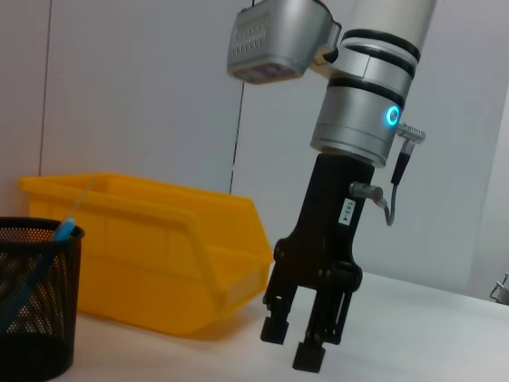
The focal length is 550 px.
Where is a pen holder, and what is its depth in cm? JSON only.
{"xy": [32, 300], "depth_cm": 38.5}
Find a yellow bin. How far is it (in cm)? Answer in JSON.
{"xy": [155, 246], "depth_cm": 49.4}
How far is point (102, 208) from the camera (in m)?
0.503
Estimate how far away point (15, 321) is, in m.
0.383
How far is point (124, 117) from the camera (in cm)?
67.0
